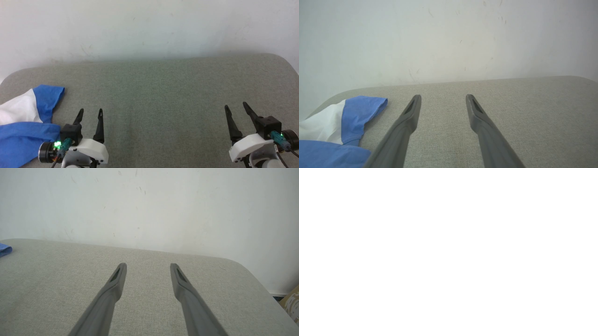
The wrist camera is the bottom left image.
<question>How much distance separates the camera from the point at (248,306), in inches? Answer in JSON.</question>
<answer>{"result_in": 10.4}</answer>
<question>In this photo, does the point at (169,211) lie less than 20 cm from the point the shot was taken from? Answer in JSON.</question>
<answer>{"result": false}</answer>
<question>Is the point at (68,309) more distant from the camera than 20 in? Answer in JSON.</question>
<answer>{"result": false}</answer>
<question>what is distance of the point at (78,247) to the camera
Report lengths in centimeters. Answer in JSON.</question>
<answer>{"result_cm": 45.1}</answer>
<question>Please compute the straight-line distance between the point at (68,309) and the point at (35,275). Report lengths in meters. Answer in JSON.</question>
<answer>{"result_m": 0.166}</answer>
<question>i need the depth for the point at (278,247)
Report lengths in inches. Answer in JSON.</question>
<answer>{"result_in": 20.3}</answer>
